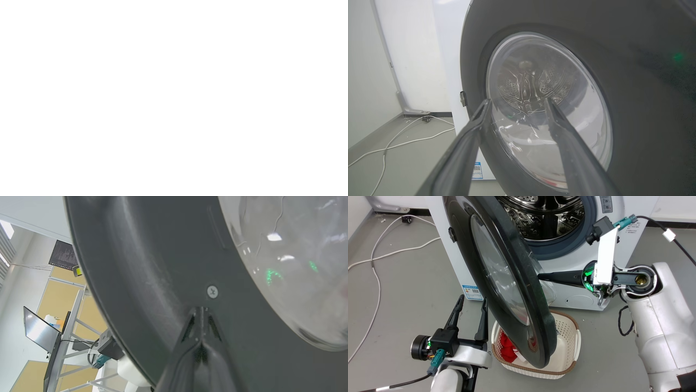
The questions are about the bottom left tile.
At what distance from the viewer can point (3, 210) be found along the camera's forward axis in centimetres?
93.7

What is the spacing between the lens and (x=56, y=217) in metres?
0.969

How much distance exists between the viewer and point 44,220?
3.201ft

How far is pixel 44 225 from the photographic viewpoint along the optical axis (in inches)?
39.05

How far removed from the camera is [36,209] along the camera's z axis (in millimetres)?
944
